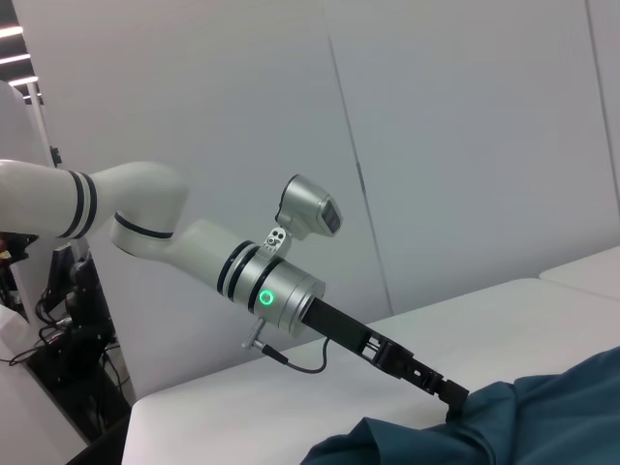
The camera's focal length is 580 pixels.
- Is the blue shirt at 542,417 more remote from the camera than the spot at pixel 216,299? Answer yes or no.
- No.
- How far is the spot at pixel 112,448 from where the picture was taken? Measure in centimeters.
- Estimated at 85.6 cm.
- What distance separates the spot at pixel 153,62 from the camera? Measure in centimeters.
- The depth is 88.4 cm.
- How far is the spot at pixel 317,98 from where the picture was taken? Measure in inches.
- Close to 36.7 in.
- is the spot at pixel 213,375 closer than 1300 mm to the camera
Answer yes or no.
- Yes.
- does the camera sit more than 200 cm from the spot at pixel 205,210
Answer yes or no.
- No.
